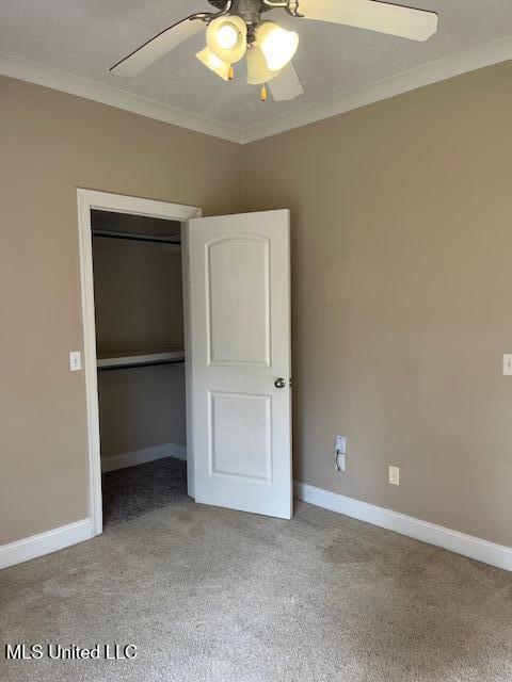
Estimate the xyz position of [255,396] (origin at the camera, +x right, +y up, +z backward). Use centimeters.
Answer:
(0, -37, -328)

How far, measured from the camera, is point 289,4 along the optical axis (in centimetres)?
153

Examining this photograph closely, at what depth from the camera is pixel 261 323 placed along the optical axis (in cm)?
321

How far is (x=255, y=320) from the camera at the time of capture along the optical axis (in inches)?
127

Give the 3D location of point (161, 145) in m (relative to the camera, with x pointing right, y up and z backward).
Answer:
(-0.61, 1.27, -3.25)

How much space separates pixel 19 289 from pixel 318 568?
2178mm

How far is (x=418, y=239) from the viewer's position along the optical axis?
9.32ft

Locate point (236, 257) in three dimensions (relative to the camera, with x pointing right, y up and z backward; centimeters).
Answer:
(-13, 55, -326)

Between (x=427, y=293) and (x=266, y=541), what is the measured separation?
1.71 meters

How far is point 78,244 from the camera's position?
9.49 feet

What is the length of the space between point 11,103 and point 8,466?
1914mm

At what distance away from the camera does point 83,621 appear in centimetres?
222

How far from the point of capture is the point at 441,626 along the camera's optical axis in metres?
2.17

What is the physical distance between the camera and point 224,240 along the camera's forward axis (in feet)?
10.8

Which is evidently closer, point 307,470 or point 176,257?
point 307,470

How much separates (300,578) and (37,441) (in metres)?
1.60

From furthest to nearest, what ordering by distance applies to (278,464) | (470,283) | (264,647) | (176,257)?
(176,257), (278,464), (470,283), (264,647)

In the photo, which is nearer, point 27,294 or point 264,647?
point 264,647

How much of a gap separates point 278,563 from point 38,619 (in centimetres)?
119

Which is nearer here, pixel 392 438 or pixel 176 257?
pixel 392 438

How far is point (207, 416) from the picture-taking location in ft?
11.3

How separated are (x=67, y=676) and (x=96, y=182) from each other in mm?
2457

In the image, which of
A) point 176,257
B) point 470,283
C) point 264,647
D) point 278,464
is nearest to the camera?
point 264,647
